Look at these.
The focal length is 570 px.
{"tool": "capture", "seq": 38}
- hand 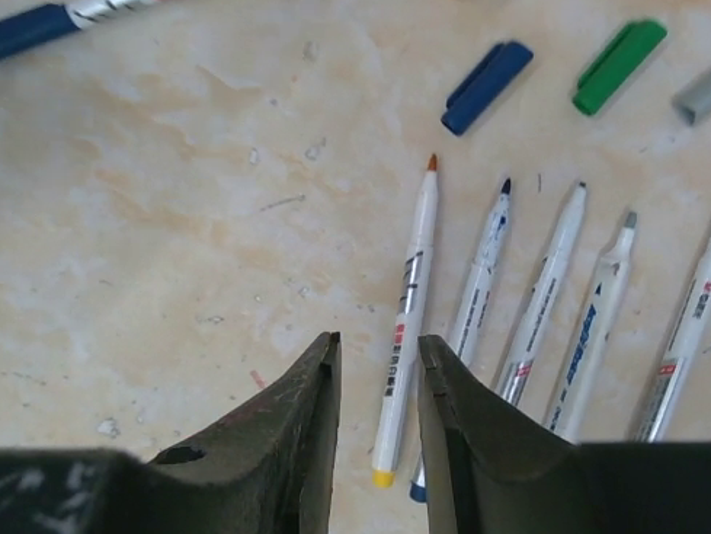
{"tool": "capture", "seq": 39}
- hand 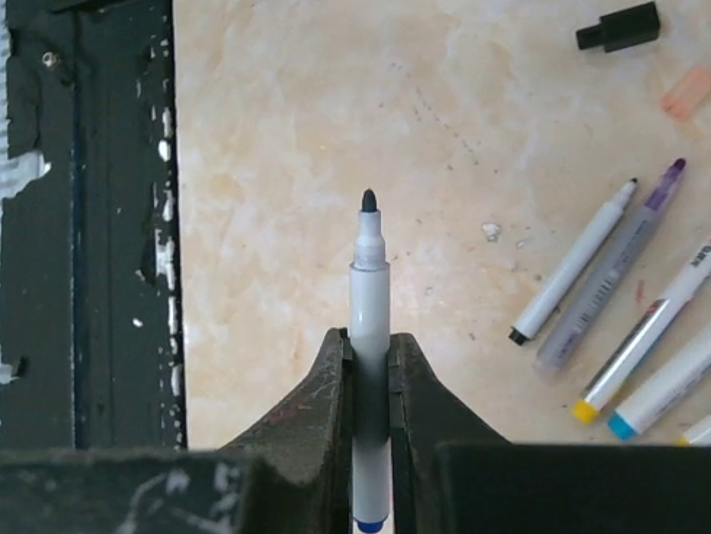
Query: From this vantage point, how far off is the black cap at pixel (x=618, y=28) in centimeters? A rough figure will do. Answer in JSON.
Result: {"estimate_cm": 23}
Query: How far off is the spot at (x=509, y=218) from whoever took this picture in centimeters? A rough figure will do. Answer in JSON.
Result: {"estimate_cm": 25}
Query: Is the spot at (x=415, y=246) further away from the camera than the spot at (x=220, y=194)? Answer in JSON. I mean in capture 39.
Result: {"estimate": false}
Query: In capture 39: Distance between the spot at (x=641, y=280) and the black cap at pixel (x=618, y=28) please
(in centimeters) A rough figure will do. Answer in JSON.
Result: {"estimate_cm": 11}
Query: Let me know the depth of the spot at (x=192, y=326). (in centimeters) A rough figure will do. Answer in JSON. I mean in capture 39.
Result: {"estimate_cm": 30}
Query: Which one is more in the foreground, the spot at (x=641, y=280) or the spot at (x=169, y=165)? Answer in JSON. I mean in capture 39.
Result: {"estimate": "spot at (x=641, y=280)"}
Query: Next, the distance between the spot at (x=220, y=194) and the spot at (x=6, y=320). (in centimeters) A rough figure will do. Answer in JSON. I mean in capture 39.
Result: {"estimate_cm": 15}
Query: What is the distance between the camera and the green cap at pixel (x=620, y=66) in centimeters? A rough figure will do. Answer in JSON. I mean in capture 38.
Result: {"estimate_cm": 21}
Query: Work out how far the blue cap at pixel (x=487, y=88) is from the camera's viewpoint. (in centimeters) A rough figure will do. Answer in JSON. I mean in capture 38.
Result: {"estimate_cm": 21}
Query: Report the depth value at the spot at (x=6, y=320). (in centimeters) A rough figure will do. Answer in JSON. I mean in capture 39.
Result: {"estimate_cm": 34}
